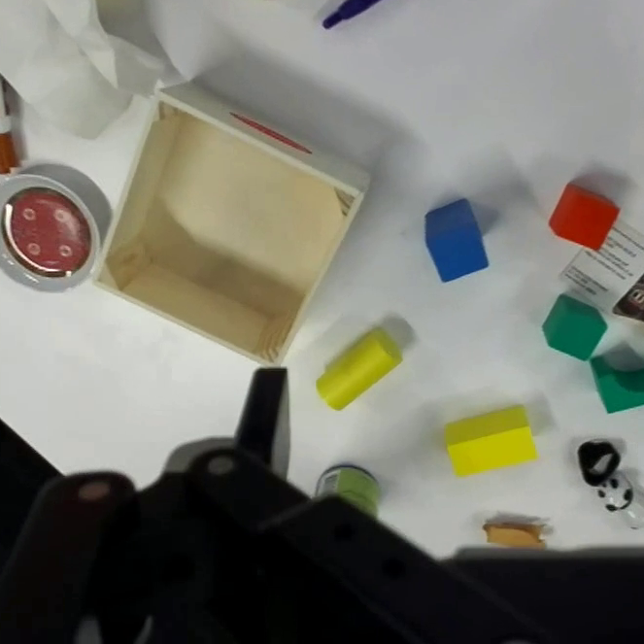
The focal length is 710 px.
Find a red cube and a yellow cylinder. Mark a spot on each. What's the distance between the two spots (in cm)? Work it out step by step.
Red cube: at (586, 215), depth: about 43.4 cm
Yellow cylinder: at (359, 369), depth: about 49.4 cm
Offset in the image plane: about 16.9 cm
Depth offset = 49.4 - 43.4 = 6.0 cm
Total distance = sqrt(offset in the image plane^2 + depth offset^2) = sqrt(16.9^2 + 6.0^2) = 17.9 cm
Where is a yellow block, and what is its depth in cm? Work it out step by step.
Position in the image: (491, 441)
Opposite edges: (447, 452), (532, 430)
Apparent size = sqrt((532 - 447)^2 + (452 - 430)^2) = 88 px
Real size: about 6.1 cm
Depth = focal length * real size / apparent size = 710 * 6.1 / 88 = 49.2 cm
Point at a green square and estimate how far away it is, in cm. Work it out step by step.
Position in the image: (573, 326)
Opposite edges: (548, 315), (599, 341)
Apparent size = sqrt((599 - 548)^2 + (341 - 315)^2) = 57 px
Real size: about 3.6 cm
Depth = focal length * real size / apparent size = 710 * 3.6 / 57 = 44.8 cm
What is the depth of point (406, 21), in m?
0.432
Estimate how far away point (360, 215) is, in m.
0.481
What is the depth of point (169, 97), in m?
0.407
